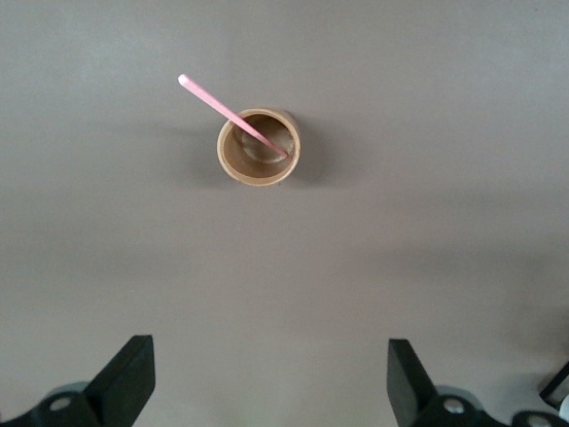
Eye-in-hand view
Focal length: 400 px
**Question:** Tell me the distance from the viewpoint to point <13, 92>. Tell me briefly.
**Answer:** 52.6 centimetres from the camera.

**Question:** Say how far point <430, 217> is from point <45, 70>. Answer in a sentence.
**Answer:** I'd say 54.2 centimetres.

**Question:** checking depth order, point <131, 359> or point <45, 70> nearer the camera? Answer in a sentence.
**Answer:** Point <131, 359> is closer.

